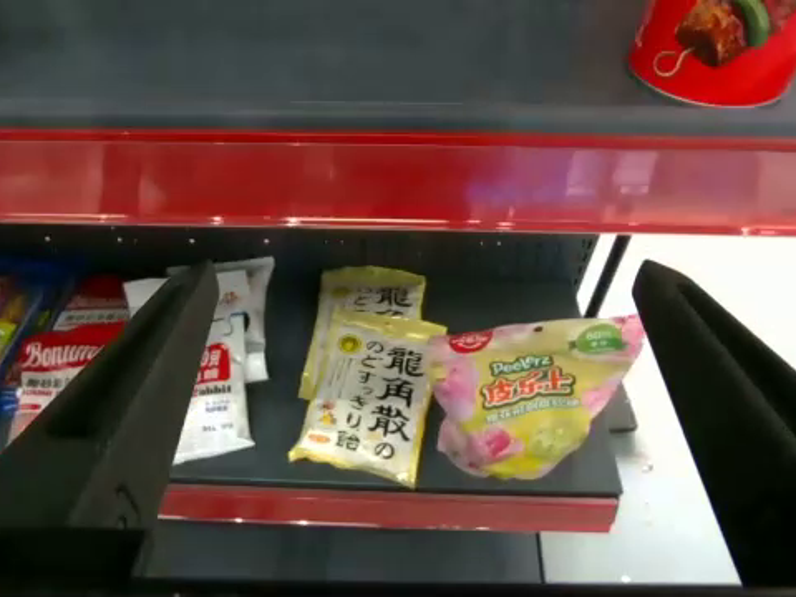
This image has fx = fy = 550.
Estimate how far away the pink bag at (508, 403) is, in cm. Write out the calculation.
Physical size ≈ 15.5 cm
Endpoints: (443, 410), (616, 392)
Apparent size = √((616 - 443)² + (410 - 392)²) = 174 px
Depth = focal length · physical size / apparent size = 550 · 15.5 / 174 = 49.0 cm
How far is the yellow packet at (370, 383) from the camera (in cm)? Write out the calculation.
Physical size ≈ 18.0 cm
Endpoints: (352, 468), (386, 316)
Apparent size = √((386 - 352)² + (468 - 316)²) = 156 px
Depth = focal length · physical size / apparent size = 550 · 18.0 / 156 = 63.5 cm
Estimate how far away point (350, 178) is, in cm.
22.0
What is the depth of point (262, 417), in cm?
59.9
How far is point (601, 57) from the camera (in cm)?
25.0
